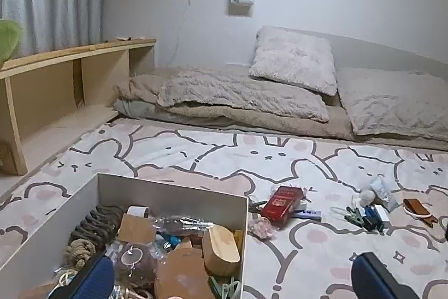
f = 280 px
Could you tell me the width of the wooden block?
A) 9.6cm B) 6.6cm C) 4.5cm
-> C
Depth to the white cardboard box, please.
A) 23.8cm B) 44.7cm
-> B
